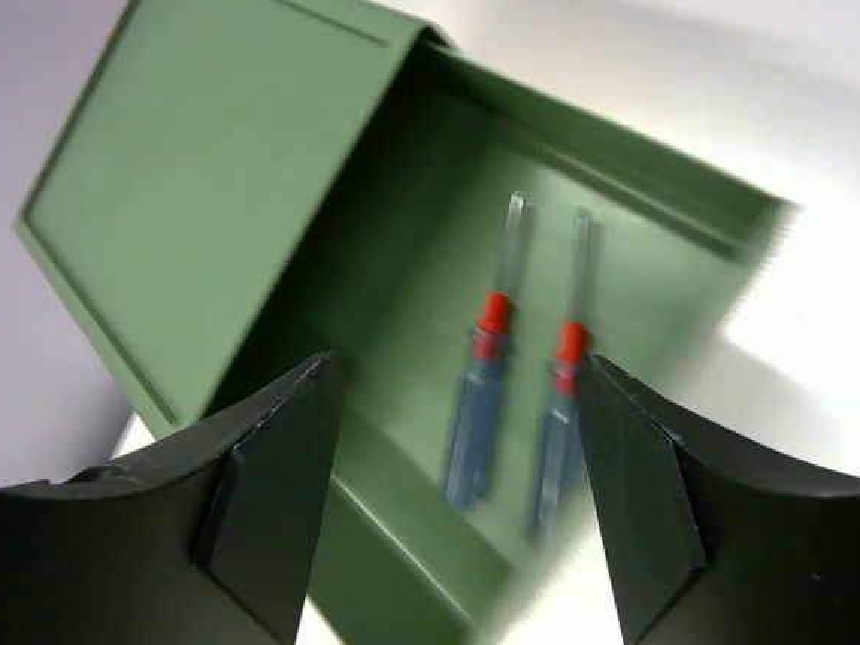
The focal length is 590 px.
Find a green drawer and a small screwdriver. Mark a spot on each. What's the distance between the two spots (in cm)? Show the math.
Green drawer: at (276, 182), depth ≈ 22.8 cm
Small screwdriver: at (480, 397), depth ≈ 23.9 cm
Difference in the image plane ≈ 11.7 cm
Depth difference = 23.9 - 22.8 = 1.1 cm
Straight-line distance = √(difference in the image plane² + depth difference²) = √(11.7² + 1.1²) = 11.8 cm
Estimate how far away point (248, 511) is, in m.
0.088
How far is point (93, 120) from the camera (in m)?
0.310
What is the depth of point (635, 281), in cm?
22.3
